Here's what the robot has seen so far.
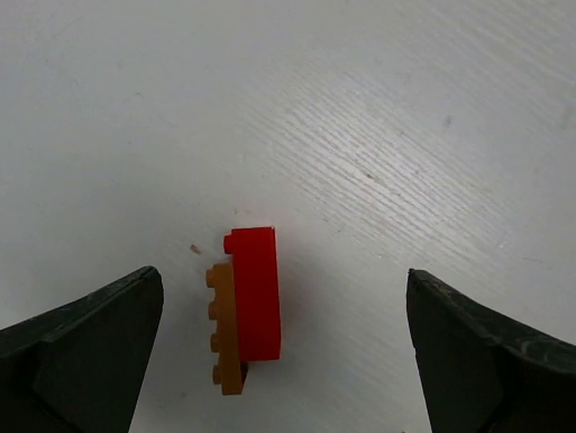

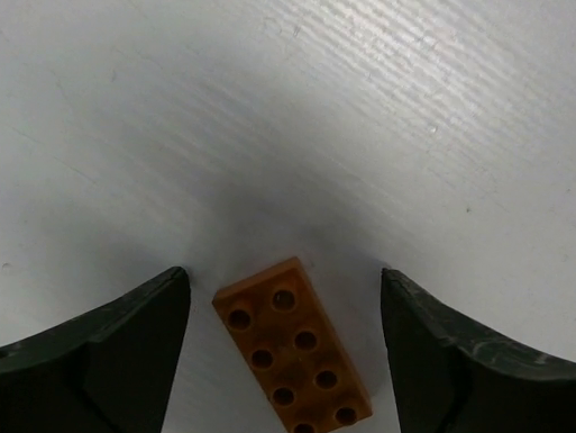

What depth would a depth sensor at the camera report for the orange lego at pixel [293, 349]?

Its depth is about 14.7 cm.

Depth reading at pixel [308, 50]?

Estimated at 13.1 cm.

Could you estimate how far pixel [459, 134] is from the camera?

Pixel [459, 134] sits about 13.5 cm away.

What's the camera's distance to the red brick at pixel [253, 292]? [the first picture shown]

Depth: 20.7 cm.

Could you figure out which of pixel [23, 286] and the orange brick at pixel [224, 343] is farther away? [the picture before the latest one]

Pixel [23, 286] lies farther out.

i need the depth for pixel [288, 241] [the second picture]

Estimated at 14.7 cm.

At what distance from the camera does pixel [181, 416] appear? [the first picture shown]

Estimated at 23.9 cm.

